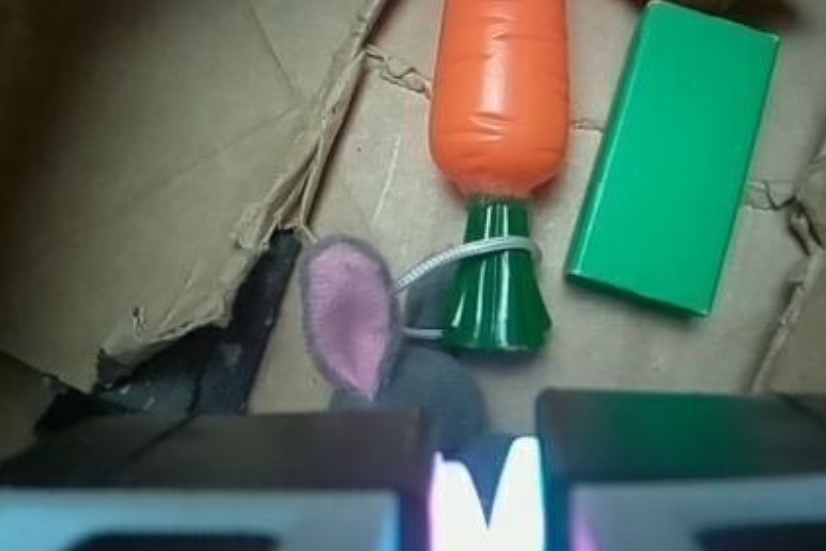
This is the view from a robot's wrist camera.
Before the grasp: does the green block at (652, 238) fit within a 2 inches grip aperture? Return a boolean.

true

How long is the green block at (652, 238)? Give it in inches.

2.4

Could you work out the distance between the carrot at (503, 65) and the green block at (652, 238)? Give it in inches.

1.8

Estimate how far from the lens the green block at (652, 238) is. Give it in inches.

5.2

